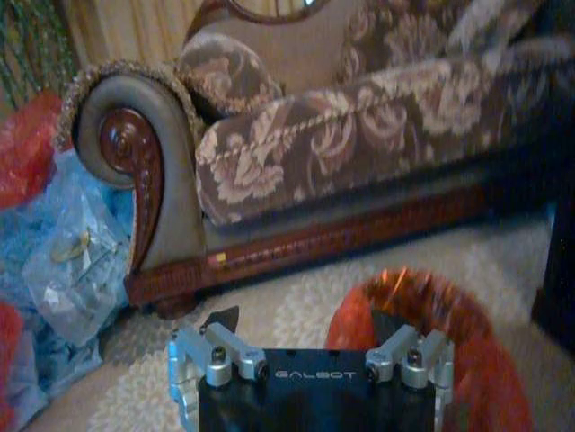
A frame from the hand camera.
pixel (x=13, y=167) depth: 1029 mm
depth reading for pixel (x=58, y=189): 1010 mm
pixel (x=275, y=291) distance to camera: 1037 mm
depth at pixel (x=38, y=353): 838 mm
camera depth of pixel (x=343, y=192): 874 mm
estimated depth of pixel (x=247, y=59): 947 mm
